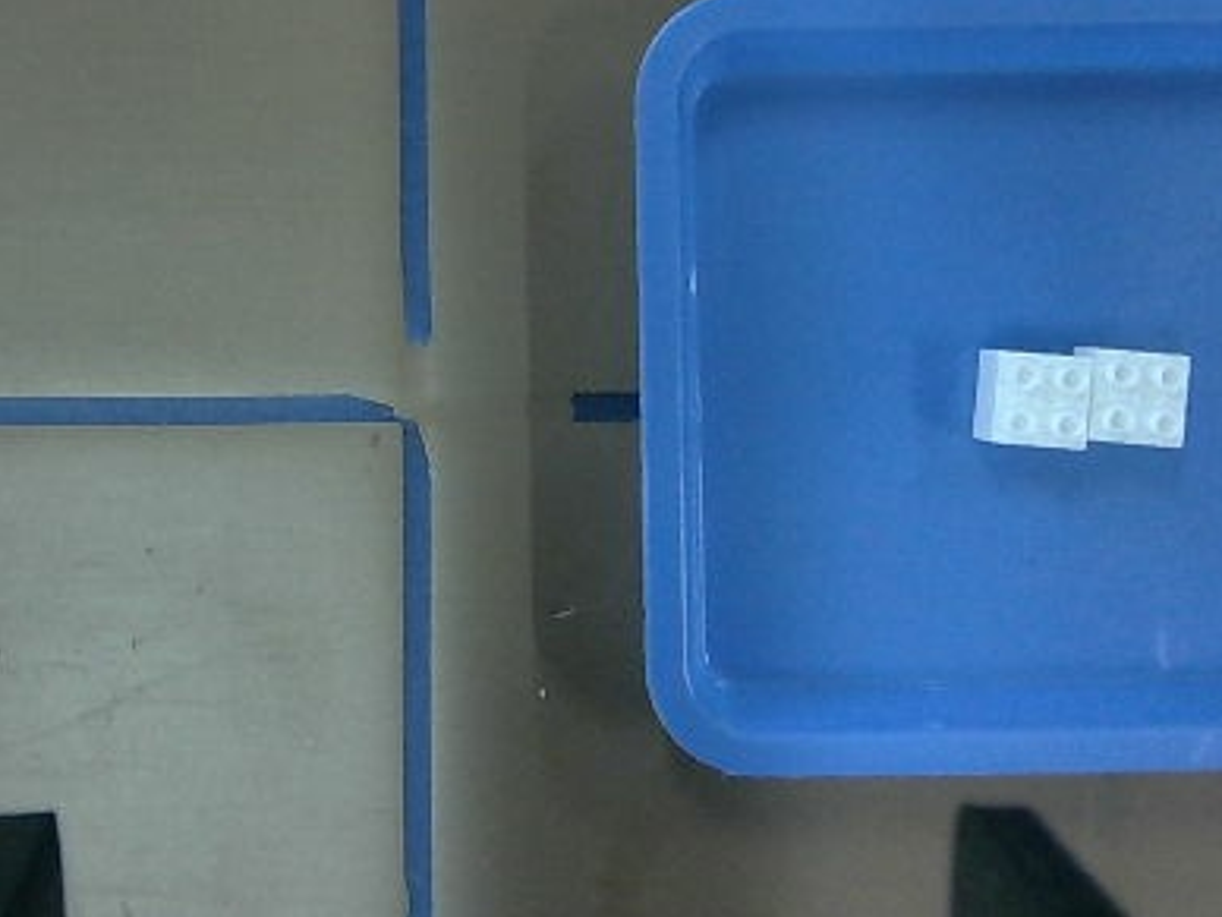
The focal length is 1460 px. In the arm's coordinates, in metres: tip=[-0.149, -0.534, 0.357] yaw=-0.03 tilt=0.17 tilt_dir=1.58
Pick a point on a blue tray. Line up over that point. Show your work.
Blue tray: at (908, 178)
Going straight down, the gripper lands at: (453, 514)
Gap right in the picture ≈ 0.165 m
Gap up in the picture ≈ 0.118 m
Picture right, in the arm's axes = (cos(yaw), sin(yaw)) = (cos(-0.03), sin(-0.03)) = (1.000, -0.030)
Picture up, in the arm's axes = (-sin(yaw), cos(yaw)) = (0.030, 1.000)
Move = gap right × picture right + gap up × picture up = 0.165 × (1.000, -0.030) + 0.118 × (0.030, 1.000) = (0.169, 0.113) m
New position = tip + move = (-0.149, -0.534) + (0.169, 0.113) = (0.020, -0.421) m
Distance to move = √(0.169² + 0.113²) = 0.203 m
Lined up before moving (within 0.02 m)? 0.203 ≥ 0.02, so no
